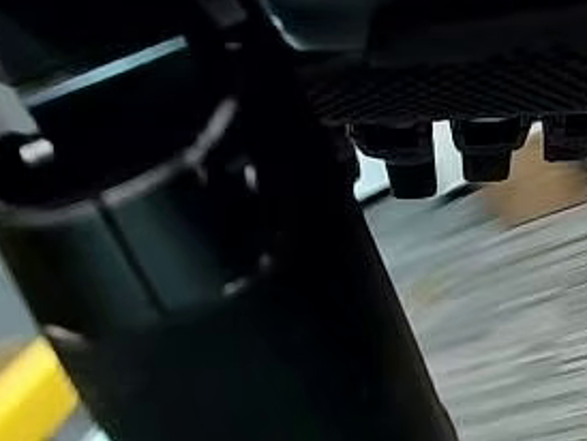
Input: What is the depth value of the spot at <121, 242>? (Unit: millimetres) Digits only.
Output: 59
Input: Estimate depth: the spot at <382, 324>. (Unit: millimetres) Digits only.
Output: 68
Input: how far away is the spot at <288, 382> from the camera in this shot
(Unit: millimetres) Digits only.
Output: 63
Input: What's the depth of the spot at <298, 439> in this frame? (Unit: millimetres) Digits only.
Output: 64
